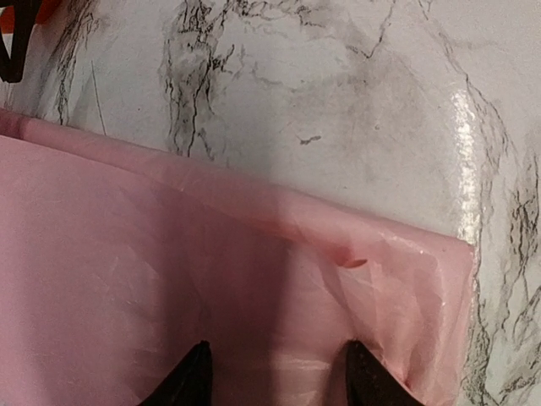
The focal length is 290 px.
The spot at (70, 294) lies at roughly 12.3 centimetres from the camera.
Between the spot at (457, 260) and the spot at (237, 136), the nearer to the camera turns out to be the spot at (457, 260).
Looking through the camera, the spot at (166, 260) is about 11.3 centimetres away.
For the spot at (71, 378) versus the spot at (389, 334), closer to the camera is the spot at (389, 334).
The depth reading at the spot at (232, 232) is 10.6 centimetres.
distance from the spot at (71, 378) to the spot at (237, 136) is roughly 16.6 centimetres
